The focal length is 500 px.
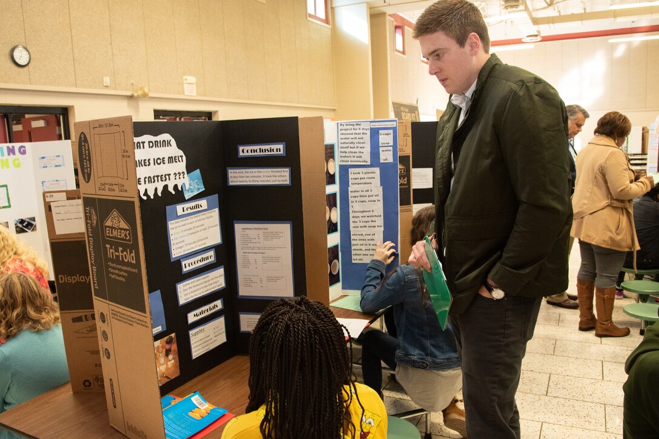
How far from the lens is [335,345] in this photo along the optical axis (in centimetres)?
115

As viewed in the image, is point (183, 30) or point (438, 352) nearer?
point (438, 352)

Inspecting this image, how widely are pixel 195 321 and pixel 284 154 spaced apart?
2.32 ft

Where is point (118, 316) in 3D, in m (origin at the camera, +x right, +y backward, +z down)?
(-0.60, -1.42, 0.28)

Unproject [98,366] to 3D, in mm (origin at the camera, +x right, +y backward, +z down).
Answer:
(-817, -1772, 520)

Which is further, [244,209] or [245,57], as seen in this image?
[245,57]

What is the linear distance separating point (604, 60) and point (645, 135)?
17.8ft

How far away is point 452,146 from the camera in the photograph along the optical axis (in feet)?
5.81

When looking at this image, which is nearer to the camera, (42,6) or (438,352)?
(438,352)

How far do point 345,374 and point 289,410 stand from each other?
15 centimetres

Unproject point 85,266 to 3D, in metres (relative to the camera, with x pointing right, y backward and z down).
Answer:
(-0.85, -1.74, 0.16)

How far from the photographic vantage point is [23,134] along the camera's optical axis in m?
4.36

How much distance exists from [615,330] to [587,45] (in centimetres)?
1339

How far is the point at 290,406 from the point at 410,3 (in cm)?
971

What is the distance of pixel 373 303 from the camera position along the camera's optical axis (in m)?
2.40

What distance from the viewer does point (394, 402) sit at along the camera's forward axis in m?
3.15

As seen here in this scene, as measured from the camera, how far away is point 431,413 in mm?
2994

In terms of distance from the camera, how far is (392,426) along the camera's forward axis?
2.13 m

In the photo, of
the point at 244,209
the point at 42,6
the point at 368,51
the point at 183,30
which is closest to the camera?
the point at 244,209

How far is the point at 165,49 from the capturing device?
556 cm

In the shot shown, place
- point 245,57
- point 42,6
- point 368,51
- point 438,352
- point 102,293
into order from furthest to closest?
point 368,51 → point 245,57 → point 42,6 → point 438,352 → point 102,293

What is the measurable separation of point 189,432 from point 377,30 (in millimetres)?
9940

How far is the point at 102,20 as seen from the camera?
15.7ft
